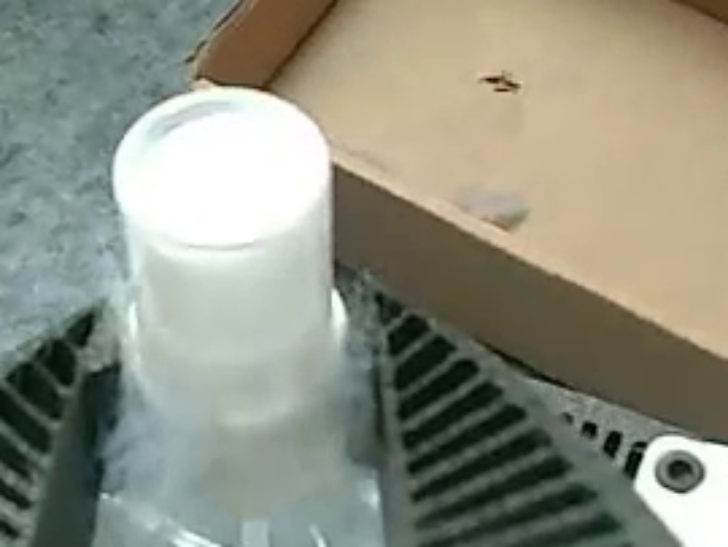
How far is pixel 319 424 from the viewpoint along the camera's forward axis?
0.401ft

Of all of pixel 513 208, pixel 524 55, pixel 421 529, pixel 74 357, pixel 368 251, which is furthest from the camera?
pixel 524 55

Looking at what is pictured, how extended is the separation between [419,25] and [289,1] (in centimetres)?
5.0

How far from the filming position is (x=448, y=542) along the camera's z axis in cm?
9.8

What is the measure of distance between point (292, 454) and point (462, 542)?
2.9 cm

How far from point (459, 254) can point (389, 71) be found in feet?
0.289

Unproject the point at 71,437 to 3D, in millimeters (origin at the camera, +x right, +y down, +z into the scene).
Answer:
(-28, 16, 116)

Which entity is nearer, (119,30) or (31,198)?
(31,198)

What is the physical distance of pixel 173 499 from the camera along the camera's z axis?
0.417 feet

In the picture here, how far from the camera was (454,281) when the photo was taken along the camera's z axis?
11.60 inches

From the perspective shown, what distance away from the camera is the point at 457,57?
36.1cm

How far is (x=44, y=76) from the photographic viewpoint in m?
0.336

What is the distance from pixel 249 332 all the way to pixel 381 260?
0.631ft

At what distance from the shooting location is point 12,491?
0.105 metres

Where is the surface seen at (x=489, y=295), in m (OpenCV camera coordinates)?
(0.029, 0.005, 0.293)

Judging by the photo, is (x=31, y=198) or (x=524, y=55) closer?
(x=31, y=198)

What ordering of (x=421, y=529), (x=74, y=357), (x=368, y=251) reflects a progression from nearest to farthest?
1. (x=421, y=529)
2. (x=74, y=357)
3. (x=368, y=251)

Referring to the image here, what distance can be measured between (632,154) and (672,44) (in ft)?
0.157

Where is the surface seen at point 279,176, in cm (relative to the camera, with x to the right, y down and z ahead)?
(-0.7, -0.9, 10.7)

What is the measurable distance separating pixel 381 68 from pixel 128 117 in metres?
0.076

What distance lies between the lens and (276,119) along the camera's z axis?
110mm

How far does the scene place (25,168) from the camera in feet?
1.042

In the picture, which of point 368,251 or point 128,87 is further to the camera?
point 128,87
